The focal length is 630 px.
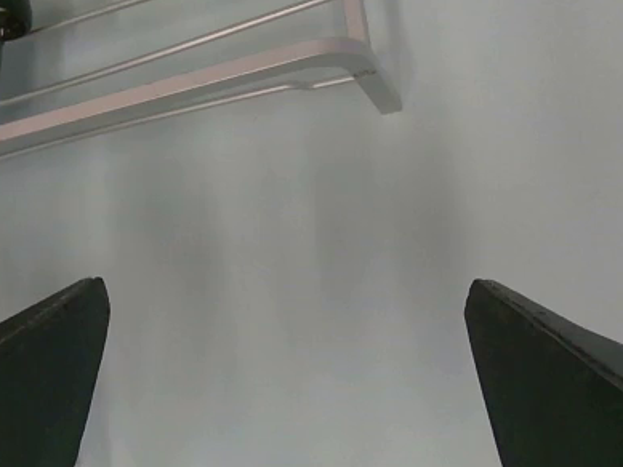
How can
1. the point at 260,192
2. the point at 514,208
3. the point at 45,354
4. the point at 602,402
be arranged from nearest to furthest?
1. the point at 602,402
2. the point at 45,354
3. the point at 514,208
4. the point at 260,192

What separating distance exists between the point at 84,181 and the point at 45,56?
77 mm

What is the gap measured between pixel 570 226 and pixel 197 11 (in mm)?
210

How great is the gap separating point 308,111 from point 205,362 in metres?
0.136

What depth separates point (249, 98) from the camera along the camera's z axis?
1.028 ft

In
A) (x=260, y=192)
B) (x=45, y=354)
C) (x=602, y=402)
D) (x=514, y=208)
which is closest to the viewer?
(x=602, y=402)

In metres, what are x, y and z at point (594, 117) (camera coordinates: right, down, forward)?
(0.121, -0.050, 0.269)

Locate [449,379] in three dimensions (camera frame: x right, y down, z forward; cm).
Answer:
(6.2, 6.6, 28.5)

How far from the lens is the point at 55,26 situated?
34.3cm

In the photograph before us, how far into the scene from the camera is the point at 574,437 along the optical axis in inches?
3.82

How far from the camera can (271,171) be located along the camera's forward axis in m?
0.309

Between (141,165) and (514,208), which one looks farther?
(141,165)

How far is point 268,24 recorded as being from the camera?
311 millimetres

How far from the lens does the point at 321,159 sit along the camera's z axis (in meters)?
0.302

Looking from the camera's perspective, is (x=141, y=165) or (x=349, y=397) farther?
(x=141, y=165)

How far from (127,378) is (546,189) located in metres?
0.229

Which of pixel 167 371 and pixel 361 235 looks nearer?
pixel 361 235

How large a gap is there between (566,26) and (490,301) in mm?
185

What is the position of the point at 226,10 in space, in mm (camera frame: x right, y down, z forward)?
(-44, -114, 317)

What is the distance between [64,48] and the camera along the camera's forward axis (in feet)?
1.129

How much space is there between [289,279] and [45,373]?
19.8 centimetres

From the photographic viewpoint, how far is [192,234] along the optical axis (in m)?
0.321

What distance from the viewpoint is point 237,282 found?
1.030 feet
